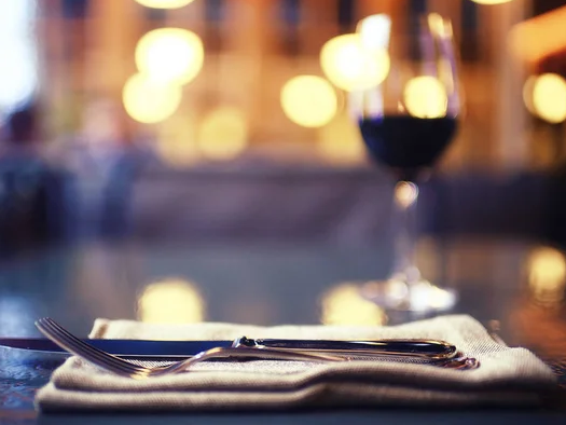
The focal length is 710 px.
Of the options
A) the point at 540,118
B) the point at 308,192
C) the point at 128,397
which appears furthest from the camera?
the point at 540,118

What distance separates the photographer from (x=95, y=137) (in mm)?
5642

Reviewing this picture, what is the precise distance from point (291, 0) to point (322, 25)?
1.31 feet

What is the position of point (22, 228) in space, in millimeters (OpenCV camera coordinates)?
(-420, 25, 1143)

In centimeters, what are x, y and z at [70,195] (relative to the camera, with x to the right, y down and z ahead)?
(-66, -5, 220)

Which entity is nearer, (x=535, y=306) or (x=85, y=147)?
(x=535, y=306)

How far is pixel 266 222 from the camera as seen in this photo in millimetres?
2777

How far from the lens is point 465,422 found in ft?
0.83

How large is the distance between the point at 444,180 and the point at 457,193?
0.08m

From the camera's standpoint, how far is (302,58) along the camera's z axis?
23.7 ft

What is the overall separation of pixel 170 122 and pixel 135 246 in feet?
20.7

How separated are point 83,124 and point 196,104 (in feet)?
3.77

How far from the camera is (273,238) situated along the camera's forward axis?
2.44 m

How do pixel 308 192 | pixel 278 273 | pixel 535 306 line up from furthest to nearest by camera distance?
pixel 308 192
pixel 278 273
pixel 535 306

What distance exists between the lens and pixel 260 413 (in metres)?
0.26

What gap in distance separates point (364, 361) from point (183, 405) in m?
0.07

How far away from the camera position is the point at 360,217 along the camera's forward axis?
294cm

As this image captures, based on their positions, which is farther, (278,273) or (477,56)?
(477,56)

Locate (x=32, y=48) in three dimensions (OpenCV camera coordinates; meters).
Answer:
(-2.31, -1.52, 6.56)

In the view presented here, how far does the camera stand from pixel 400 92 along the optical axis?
58 centimetres

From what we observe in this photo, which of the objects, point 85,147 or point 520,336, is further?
point 85,147

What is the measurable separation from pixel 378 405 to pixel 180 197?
9.41ft

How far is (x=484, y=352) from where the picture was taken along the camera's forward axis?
317 millimetres
